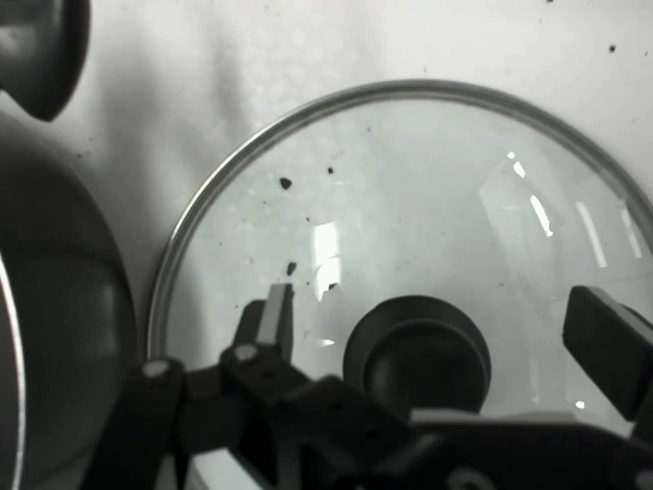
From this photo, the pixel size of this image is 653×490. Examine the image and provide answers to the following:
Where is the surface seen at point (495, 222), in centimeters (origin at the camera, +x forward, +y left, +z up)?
(22.6, -7.7, 1.0)

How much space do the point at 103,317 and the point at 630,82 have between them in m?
0.243

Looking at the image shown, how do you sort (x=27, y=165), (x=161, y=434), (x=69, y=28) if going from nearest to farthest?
(x=161, y=434) → (x=69, y=28) → (x=27, y=165)

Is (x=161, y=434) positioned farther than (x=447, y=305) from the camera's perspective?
No

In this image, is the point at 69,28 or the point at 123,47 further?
the point at 123,47

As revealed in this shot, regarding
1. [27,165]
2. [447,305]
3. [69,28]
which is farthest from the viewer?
[447,305]

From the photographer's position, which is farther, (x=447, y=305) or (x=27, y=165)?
(x=447, y=305)

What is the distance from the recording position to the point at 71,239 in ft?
0.614

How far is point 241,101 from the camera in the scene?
0.235 m

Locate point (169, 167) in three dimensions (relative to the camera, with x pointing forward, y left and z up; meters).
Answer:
(0.240, 0.075, 0.037)

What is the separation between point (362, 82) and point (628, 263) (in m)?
0.144

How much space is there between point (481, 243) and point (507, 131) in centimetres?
5.2

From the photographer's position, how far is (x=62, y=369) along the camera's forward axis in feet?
0.541

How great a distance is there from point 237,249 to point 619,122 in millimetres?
182

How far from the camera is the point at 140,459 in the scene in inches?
3.31

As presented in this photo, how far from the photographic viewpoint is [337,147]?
232 millimetres

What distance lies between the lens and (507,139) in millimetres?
225

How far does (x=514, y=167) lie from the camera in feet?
0.738

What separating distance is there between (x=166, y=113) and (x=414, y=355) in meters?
0.160

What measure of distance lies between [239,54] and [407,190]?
0.331 ft

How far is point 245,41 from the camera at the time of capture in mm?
233

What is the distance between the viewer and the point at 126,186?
243 mm

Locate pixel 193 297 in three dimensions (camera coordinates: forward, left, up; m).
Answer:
(0.238, 0.063, -0.025)
